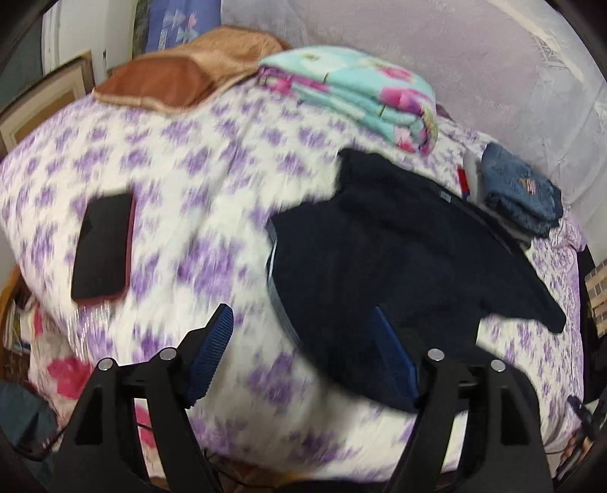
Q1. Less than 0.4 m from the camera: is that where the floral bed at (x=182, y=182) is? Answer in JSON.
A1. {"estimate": true}

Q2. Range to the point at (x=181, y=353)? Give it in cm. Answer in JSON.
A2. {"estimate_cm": 7.2}

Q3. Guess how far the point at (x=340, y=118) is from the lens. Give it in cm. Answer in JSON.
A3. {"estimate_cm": 44.1}

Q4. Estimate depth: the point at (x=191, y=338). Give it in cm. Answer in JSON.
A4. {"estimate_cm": 8.1}

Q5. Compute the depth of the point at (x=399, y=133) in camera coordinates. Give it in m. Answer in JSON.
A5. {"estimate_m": 0.429}

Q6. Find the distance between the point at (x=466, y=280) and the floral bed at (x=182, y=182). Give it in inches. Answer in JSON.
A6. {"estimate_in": 15.8}

